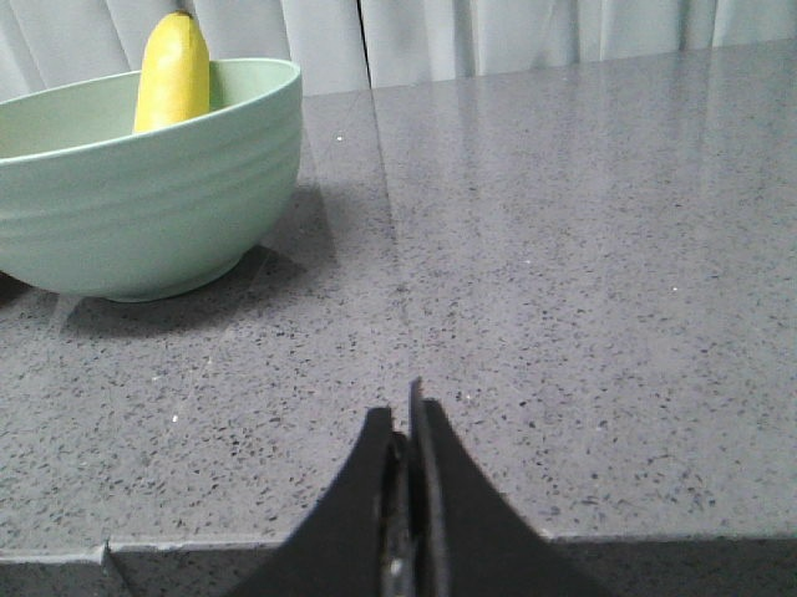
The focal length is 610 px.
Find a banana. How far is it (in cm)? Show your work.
Position in the image: (176, 69)
Endpoints: (142, 70), (208, 70)
Apparent size = 208 - 142 = 66 px
Physical size ≈ 3.9 cm
Depth = focal length × physical size / apparent size = 610 × 3.9 / 66 = 36.0 cm
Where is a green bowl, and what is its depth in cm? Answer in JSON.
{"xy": [115, 214], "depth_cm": 27.2}
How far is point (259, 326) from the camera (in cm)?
29.9
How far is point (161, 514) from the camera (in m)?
0.204
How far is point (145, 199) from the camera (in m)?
0.274
